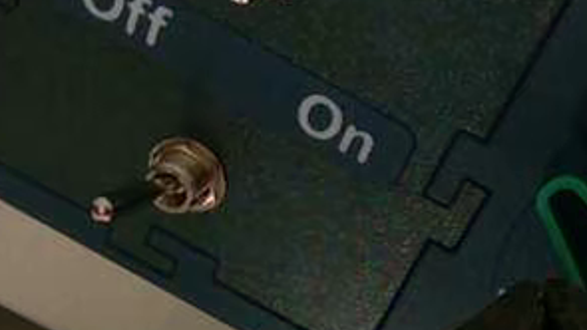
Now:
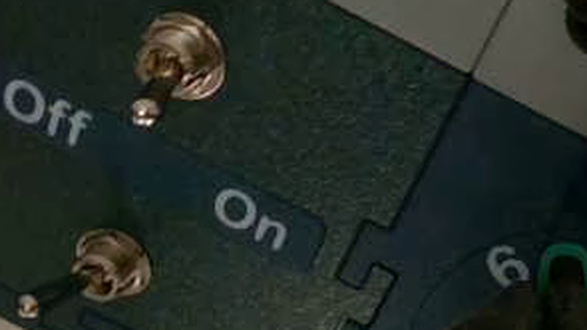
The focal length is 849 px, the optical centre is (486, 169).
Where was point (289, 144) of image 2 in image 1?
[382, 44]
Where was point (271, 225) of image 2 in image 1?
[357, 135]
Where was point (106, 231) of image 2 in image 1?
[181, 139]
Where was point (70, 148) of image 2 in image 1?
[149, 47]
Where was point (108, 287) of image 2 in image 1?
[181, 199]
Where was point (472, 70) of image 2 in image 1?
out of view
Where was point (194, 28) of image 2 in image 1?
out of view
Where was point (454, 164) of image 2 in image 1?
[560, 68]
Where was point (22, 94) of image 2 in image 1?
out of view
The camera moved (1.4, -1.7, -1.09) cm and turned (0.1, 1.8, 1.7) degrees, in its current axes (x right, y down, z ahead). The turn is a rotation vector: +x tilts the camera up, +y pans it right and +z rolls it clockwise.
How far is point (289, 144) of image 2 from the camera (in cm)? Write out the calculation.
Same point in image 1: (382, 44)
Lens distortion: small
With the camera's turn undone = (382, 44) rotated by (-0.1, -1.8, -1.7) degrees = (351, 49)
Disparity in y = 49 - 144 = -95 px
Pixels from centre = 49 - 169 = -120 px
Depth = (focal length * move down - pixels from centre * move ahead) / disparity = (849 * (-1.7) - (-120) * (-1.09)) / (-95) = (-1443.3 - 130.8) / (-95) = -1574.1 / (-95) = 16.6 cm
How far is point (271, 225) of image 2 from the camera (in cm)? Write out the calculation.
Same point in image 1: (357, 135)
Lens distortion: small
With the camera's turn undone = (357, 135) rotated by (-0.1, -1.8, -1.7) degrees = (329, 141)
Disparity in y = 141 - 225 = -84 px
Pixels from centre = 141 - 169 = -28 px
Depth = (focal length * move down - pixels from centre * move ahead) / disparity = (849 * (-1.7) - (-28) * (-1.09)) / (-84) = (-1443.3 - 30.52) / (-84) = -1473.82 / (-84) = 17.5 cm
